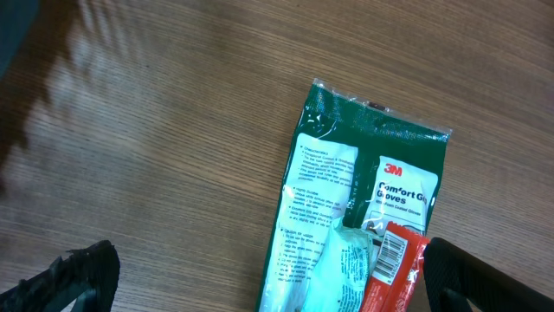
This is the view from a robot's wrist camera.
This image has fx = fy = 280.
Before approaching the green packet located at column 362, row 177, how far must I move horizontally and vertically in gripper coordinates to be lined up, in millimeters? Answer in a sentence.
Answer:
To line the gripper up with the green packet located at column 362, row 177 in its own frame, it should move 69 mm to the right and 44 mm down.
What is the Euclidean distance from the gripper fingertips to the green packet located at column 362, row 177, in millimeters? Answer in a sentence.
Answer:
The distance separating the green packet located at column 362, row 177 from the fingertips is 151 mm.
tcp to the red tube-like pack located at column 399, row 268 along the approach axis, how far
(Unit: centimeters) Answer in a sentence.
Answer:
The red tube-like pack located at column 399, row 268 lies ahead of the gripper tips, along the gripper axis, by 6.4 cm.
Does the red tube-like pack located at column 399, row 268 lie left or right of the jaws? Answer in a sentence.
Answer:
To line up with the red tube-like pack located at column 399, row 268, the gripper must shift right.
